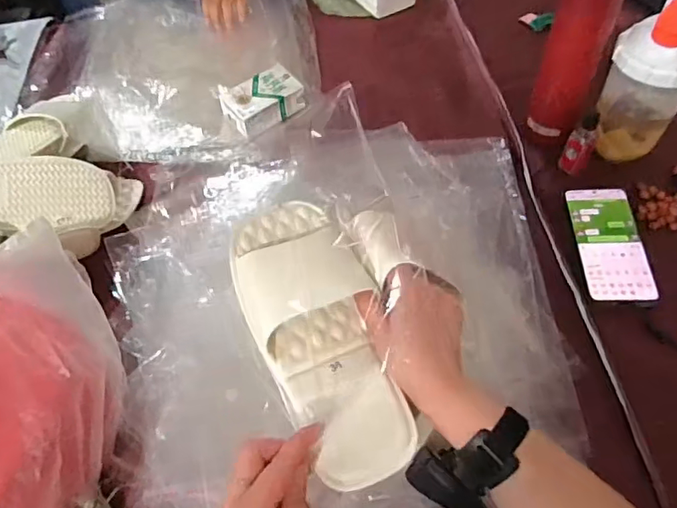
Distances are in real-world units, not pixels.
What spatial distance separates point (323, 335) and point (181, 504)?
0.203 m

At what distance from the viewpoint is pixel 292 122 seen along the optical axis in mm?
790

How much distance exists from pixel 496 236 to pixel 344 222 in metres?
0.207

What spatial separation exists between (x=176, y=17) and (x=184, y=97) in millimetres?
259

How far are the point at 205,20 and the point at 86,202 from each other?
0.462 metres

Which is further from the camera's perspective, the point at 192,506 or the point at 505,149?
the point at 505,149

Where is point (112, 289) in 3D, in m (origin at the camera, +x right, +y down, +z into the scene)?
(-0.282, 0.044, 0.639)

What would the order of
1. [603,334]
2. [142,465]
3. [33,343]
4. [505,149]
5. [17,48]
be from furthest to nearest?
[17,48] > [505,149] > [603,334] > [142,465] > [33,343]

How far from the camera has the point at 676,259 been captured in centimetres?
61.8

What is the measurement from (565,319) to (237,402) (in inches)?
14.27

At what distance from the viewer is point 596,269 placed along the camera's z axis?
1.964 ft

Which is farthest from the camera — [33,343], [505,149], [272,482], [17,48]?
[17,48]

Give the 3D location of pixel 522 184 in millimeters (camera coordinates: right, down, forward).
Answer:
(240, -90, 677)

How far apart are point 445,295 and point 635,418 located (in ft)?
0.807

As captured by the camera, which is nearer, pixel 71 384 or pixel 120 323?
pixel 71 384

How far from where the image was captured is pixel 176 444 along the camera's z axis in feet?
1.623

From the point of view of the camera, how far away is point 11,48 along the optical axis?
3.233ft

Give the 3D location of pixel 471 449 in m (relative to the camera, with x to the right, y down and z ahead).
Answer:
(0.101, 0.148, 0.390)

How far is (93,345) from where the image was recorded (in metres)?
0.494

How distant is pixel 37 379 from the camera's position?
0.430 meters

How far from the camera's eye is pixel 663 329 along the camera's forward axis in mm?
572

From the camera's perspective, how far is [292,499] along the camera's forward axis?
13.93 inches
